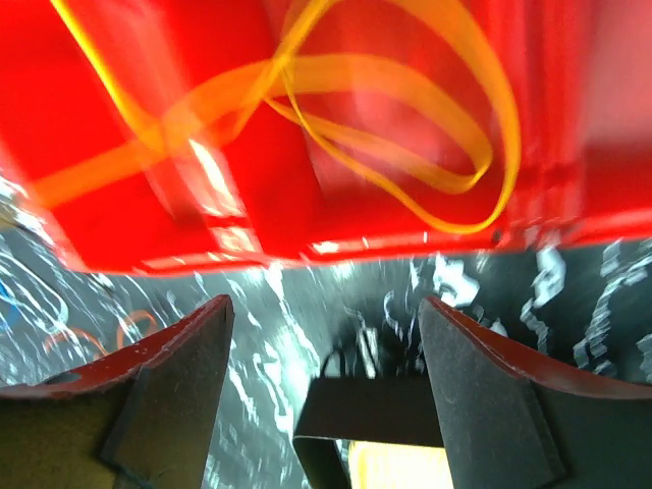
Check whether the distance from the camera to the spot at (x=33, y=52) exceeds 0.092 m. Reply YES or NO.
YES
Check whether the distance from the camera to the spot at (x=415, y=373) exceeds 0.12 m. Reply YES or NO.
YES
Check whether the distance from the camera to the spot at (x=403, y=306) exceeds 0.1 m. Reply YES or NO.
YES
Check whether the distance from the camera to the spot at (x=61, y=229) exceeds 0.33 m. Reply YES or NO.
NO
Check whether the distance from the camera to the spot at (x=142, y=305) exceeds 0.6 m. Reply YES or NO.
NO
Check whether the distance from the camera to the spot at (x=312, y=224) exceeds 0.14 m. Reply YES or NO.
YES
